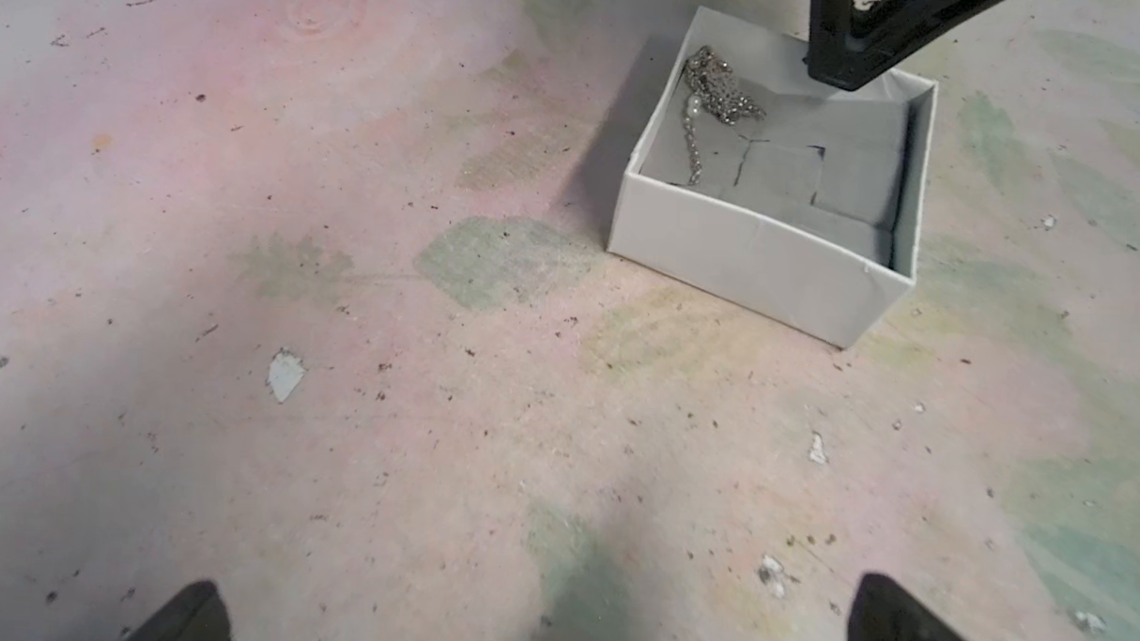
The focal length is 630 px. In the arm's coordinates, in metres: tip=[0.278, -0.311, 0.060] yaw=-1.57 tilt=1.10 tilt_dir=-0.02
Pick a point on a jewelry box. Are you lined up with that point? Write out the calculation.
Jewelry box: at (756, 248)
Spot straight below the gripper: (528, 624)
Error right in the picture ≈ 0.057 m
Error up in the picture ≈ 0.074 m
Picture right, in the arm's axes = (cos(yaw), sin(yaw)) = (cos(-1.57), sin(-1.57)) = (0.001, -1.000)
Picture up, in the arm's axes = (-sin(yaw), cos(yaw)) = (1.000, 0.001)
Move = error right × picture right + error up × picture up = 0.057 × (0.001, -1.000) + 0.074 × (1.000, 0.001) = (0.074, -0.057) m
Target = tip + move = (0.278, -0.311) + (0.074, -0.057) = (0.352, -0.368) m
Length of the move = √(0.074² + (-0.057)²) = 0.093 m
Lined up (within 0.02 m)? 0.093 ≥ 0.02, so no
